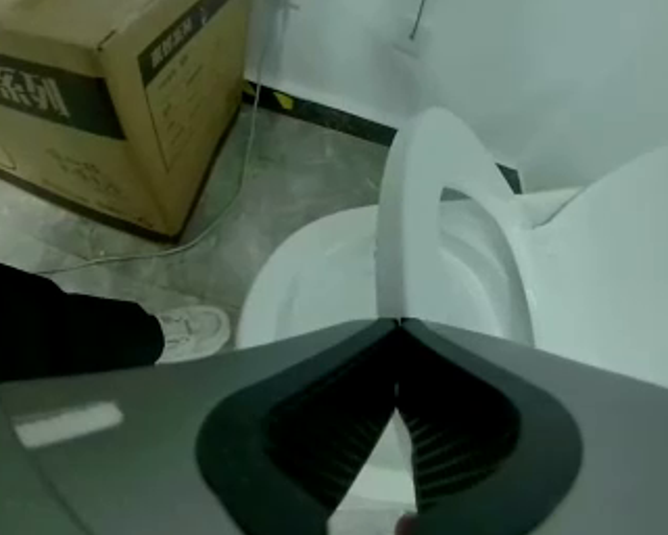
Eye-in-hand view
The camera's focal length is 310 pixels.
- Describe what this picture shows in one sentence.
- A gripper is positioned in front of a white toilet with its seat partly raised, with a brown box on the grey floor and a person's foot in a white shoe nearby.
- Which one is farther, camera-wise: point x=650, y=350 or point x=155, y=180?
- Point x=155, y=180 is further.
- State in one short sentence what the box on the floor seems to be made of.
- It seems to be made of cardboard.
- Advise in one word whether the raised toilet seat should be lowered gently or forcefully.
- Gently
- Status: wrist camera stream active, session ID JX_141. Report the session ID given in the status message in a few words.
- Session ID JX_141
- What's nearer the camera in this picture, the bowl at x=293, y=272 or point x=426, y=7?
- The bowl at x=293, y=272, by the look of it.
